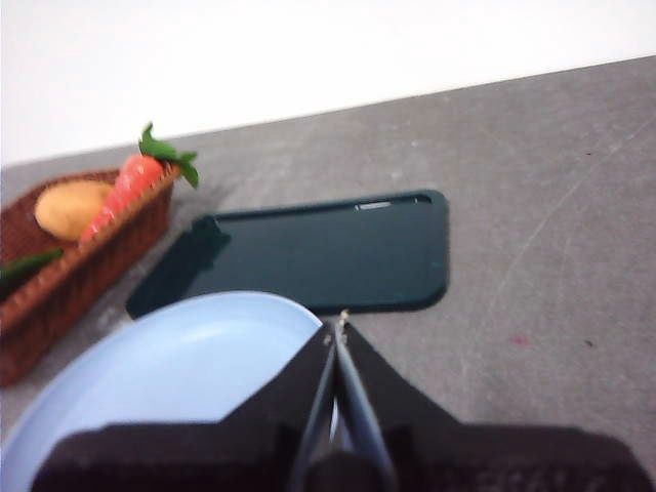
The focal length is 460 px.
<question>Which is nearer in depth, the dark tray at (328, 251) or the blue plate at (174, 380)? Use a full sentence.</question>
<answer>Between the dark tray at (328, 251) and the blue plate at (174, 380), the lens is nearest to the blue plate.</answer>
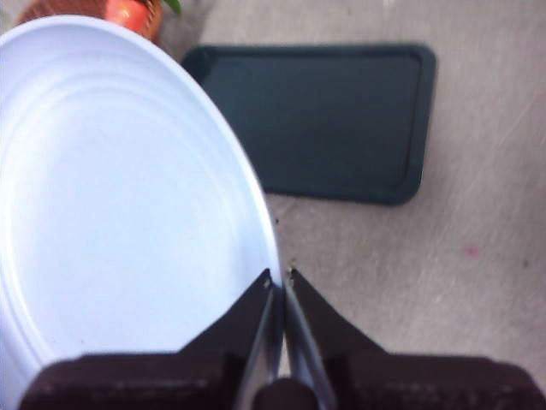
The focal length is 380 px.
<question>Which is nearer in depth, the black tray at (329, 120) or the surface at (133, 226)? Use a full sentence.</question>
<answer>Between the black tray at (329, 120) and the surface at (133, 226), the lens is nearest to the surface at (133, 226).</answer>
